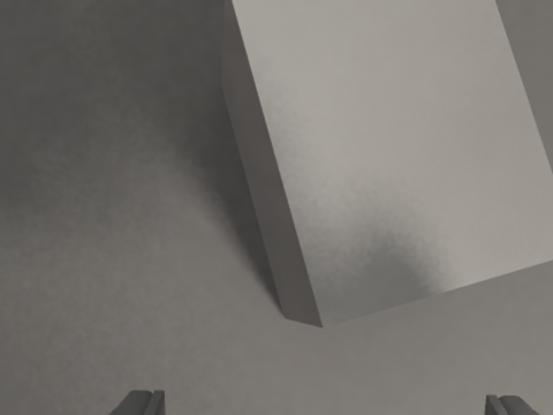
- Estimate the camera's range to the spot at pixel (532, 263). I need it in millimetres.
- That's 135 mm.
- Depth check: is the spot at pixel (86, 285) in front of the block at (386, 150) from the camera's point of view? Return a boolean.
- false
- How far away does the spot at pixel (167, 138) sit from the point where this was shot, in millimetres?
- Its depth is about 201 mm.
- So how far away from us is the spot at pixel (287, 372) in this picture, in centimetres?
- I'd say 19.4 cm.
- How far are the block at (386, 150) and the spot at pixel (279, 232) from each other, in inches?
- Estimated: 1.5 in.
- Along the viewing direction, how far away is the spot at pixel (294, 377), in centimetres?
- Depth: 19.4 cm.
